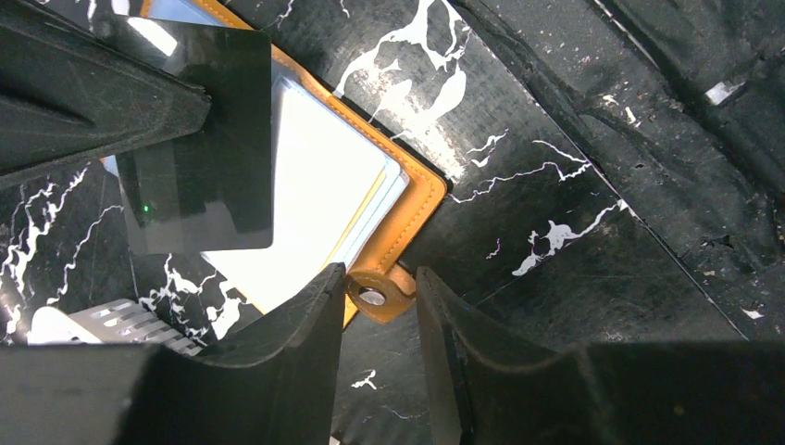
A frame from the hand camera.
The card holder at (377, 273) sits 0.006 m from the gripper's fingertips.
